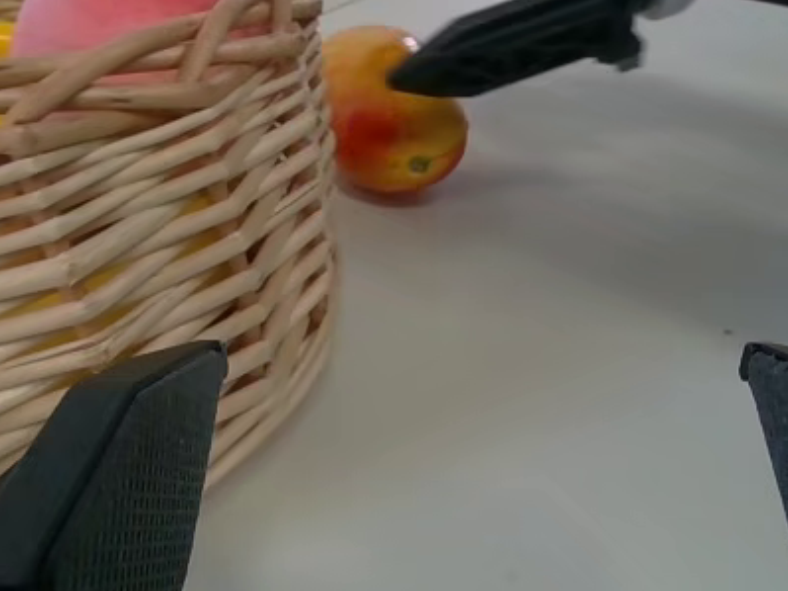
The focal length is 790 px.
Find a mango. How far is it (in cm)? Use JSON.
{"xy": [392, 131], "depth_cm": 29.4}
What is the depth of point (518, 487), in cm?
20.4
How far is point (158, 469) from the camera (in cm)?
8.2
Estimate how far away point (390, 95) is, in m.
0.291
